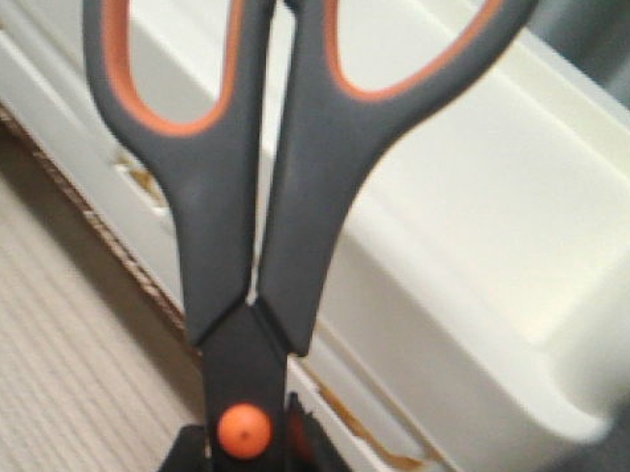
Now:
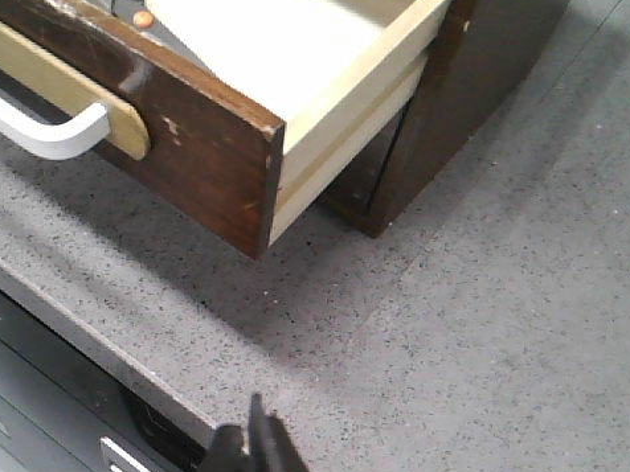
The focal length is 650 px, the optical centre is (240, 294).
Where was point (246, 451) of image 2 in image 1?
on the gripper
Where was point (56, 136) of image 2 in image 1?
out of view
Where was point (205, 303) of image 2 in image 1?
out of view
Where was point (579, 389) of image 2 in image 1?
out of view
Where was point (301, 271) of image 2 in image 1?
out of view
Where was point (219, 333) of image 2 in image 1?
out of view
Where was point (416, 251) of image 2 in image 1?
out of view
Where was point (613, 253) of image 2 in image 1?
out of view
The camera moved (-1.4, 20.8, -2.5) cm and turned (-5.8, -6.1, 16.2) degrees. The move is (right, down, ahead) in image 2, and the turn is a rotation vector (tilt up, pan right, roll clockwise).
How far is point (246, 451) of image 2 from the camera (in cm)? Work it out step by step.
Same point in image 1: it moves with the camera, so can't triangulate
Depth by eye ≈ 10.1 cm
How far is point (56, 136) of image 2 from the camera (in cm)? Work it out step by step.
Same point in image 1: out of view, so can't triangulate
Depth by eye ≈ 26.7 cm
